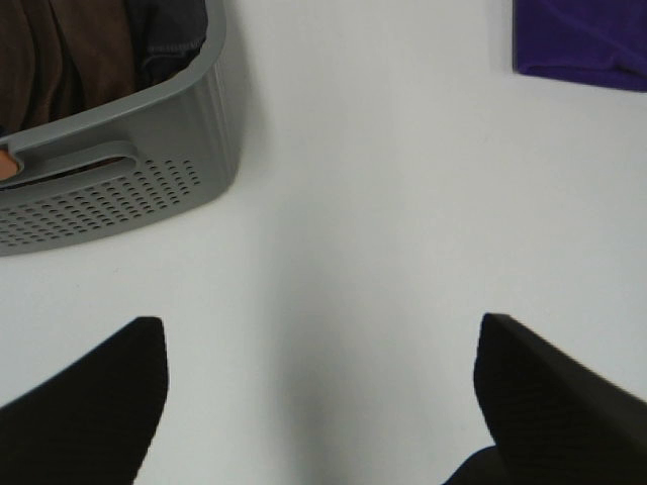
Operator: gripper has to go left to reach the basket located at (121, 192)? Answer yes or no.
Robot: Yes.
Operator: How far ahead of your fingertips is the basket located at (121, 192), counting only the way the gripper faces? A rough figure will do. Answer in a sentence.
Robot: To be level with the basket located at (121, 192), the gripper must still advance 24 cm.
